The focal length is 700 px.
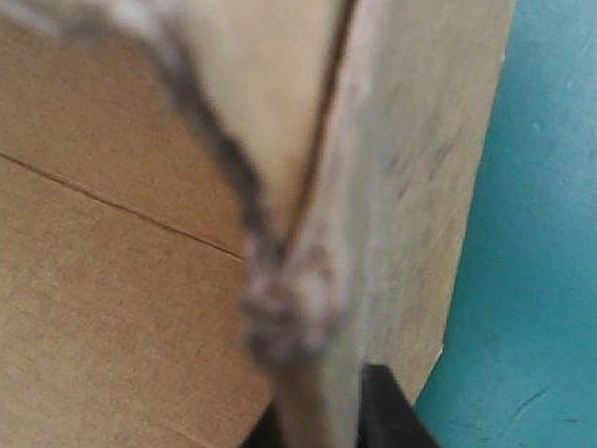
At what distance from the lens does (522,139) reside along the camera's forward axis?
23.4 centimetres

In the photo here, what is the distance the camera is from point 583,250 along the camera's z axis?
0.23m

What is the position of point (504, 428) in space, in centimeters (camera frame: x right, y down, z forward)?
(7.0, 7.0, 23.5)

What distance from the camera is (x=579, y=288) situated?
22.6 centimetres

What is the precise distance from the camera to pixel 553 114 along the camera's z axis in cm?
23.1

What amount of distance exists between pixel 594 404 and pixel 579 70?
0.11 meters

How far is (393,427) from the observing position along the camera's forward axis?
3.72 inches

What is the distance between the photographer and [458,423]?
0.790 ft

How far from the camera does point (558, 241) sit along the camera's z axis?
0.23m

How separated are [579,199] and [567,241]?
0.01 m

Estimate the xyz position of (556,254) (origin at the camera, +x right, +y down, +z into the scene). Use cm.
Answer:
(8.6, 1.0, 22.9)

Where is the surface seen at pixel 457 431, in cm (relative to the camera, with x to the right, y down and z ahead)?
(5.5, 7.2, 24.1)

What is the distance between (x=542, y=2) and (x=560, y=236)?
79mm

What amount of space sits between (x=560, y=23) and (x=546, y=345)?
0.352 ft

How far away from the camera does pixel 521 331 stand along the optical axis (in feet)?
0.76

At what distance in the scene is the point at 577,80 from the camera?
229mm
